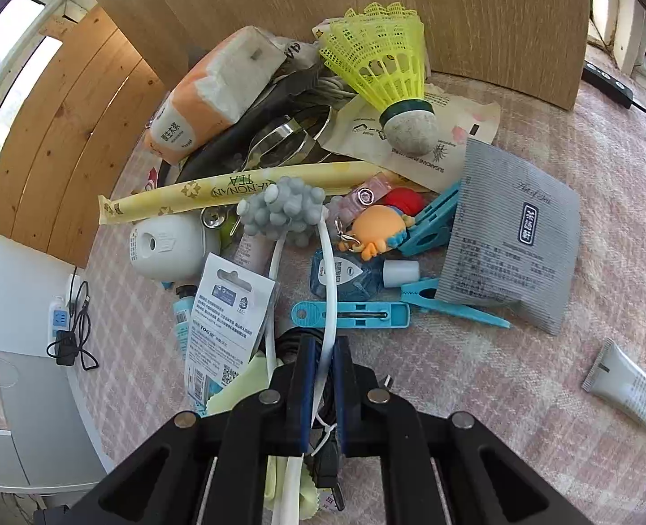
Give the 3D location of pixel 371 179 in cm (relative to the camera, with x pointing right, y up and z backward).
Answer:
(2.4, 4.2, -13.5)

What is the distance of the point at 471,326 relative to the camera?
11.5 cm

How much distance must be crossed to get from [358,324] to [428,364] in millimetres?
40

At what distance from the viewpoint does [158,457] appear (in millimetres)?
50

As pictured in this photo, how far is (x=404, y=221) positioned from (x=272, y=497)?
0.506ft

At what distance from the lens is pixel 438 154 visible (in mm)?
117

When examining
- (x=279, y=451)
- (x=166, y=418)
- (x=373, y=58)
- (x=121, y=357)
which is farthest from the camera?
(x=121, y=357)

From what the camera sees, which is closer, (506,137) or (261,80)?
(506,137)

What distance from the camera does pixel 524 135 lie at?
0.393ft

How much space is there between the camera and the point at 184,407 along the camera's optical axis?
0.18 meters

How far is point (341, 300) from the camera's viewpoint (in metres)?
0.13

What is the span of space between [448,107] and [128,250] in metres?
0.35

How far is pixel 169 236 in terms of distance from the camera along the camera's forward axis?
156 mm

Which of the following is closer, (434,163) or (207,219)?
(434,163)

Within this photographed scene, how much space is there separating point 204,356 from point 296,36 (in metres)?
0.26

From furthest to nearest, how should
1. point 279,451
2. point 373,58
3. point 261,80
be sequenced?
point 261,80 → point 373,58 → point 279,451

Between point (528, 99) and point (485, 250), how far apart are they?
5.03 inches

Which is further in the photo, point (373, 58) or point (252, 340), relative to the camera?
point (252, 340)

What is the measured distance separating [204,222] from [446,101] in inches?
6.31

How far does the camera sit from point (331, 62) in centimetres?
12.1

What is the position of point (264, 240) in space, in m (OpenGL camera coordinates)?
(-0.034, 0.013, -0.158)

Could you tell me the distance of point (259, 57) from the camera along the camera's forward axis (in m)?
0.15

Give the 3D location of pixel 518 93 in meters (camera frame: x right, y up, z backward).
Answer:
(0.131, 0.115, -0.125)
